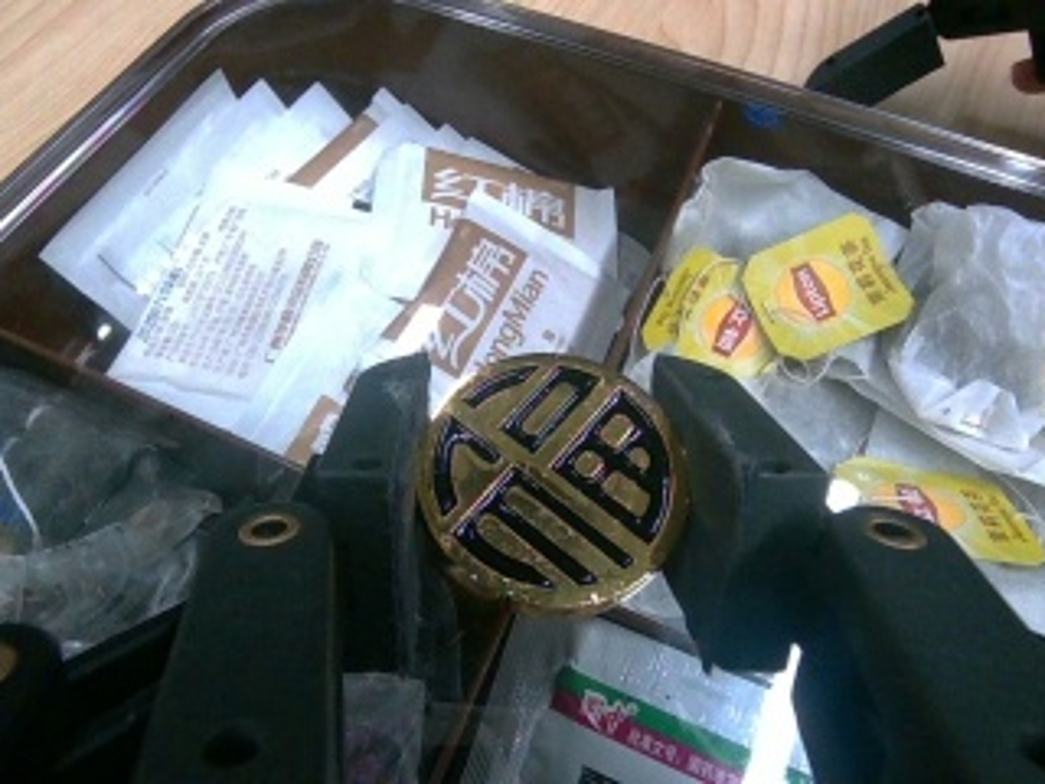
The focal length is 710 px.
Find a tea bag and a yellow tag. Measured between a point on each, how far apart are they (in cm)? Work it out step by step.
Tea bag: at (991, 262), depth ≈ 14.6 cm
Yellow tag: at (821, 285), depth ≈ 16.3 cm
Difference in the image plane ≈ 2.7 cm
Depth difference = 16.3 − 14.6 = 1.7 cm
Straight-line distance = √(difference in the image plane² + depth difference²) = √(2.7² + 1.7²) = 3.2 cm
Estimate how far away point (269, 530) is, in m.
0.07
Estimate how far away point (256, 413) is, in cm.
14.6
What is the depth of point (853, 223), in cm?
16.3
